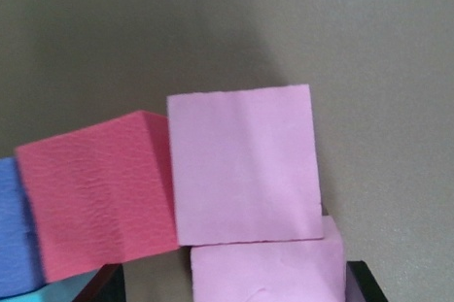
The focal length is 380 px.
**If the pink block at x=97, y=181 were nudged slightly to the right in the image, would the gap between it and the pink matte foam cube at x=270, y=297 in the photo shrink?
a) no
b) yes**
b

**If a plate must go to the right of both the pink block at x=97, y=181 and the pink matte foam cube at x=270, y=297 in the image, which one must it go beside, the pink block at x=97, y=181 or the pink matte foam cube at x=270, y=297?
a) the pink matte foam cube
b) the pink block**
a

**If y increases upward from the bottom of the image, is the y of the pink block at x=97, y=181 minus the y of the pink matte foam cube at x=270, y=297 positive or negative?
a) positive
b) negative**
a

